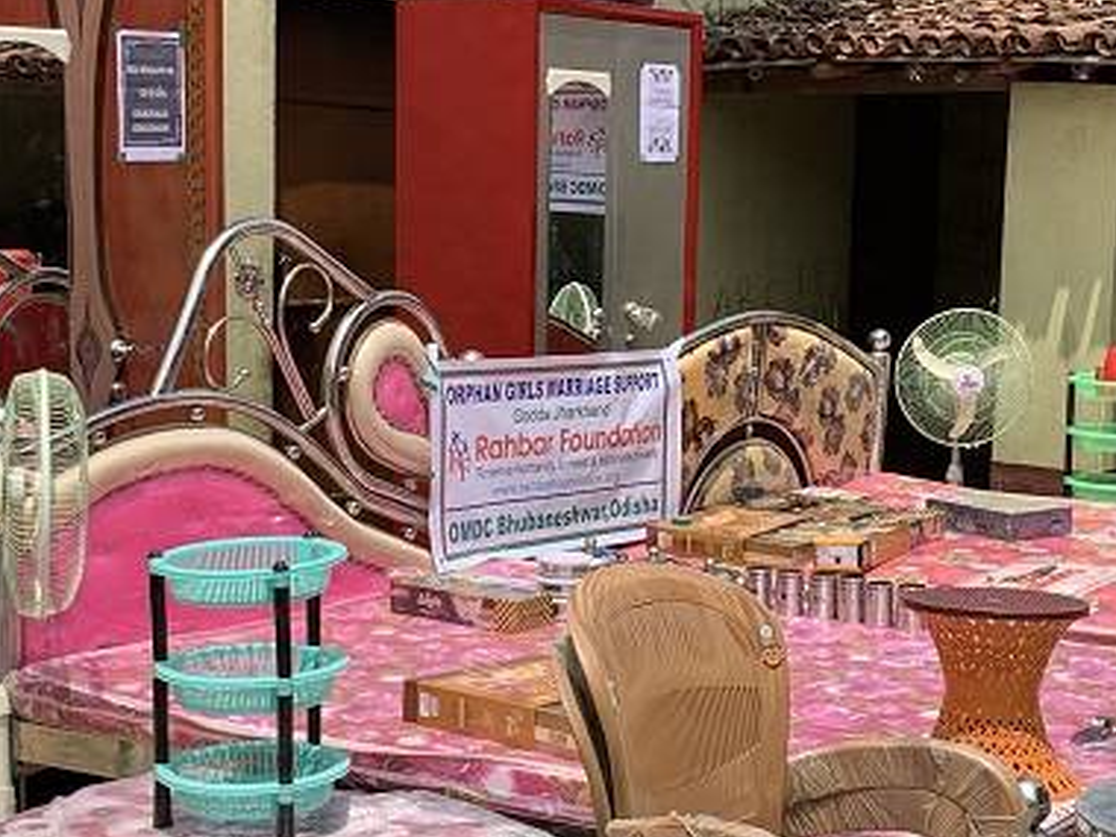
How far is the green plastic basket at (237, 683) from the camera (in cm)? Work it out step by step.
Endpoints: (153, 673), (342, 673)
True size ≈ 34.1 cm
Size in the image = 342 − 153 = 189 px
Focal length ≈ 2250 px
Depth = focal length × true size ÷ size in the image = 2250 × 34.1 ÷ 189 = 406.0 cm
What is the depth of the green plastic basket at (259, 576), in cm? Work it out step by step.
Endpoints: (149, 574), (346, 559)
True size ≈ 35.3 cm
Size in the image = √((346 − 149)² + (574 − 559)²) = 198 px
Depth = focal length × true size ÷ size in the image = 2250 × 35.3 ÷ 198 = 401.1 cm
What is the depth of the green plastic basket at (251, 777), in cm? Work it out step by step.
Endpoints: (153, 771), (348, 771)
True size ≈ 35.6 cm
Size in the image = 348 − 153 = 195 px
Depth = focal length × true size ÷ size in the image = 2250 × 35.6 ÷ 195 = 410.8 cm
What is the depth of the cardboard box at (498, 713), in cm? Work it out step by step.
Endpoints: (403, 717), (561, 692)
True size ≈ 35.2 cm
Size in the image = √((561 − 403)² + (717 − 692)²) = 160 px
Depth = focal length × true size ÷ size in the image = 2250 × 35.2 ÷ 160 = 495.0 cm
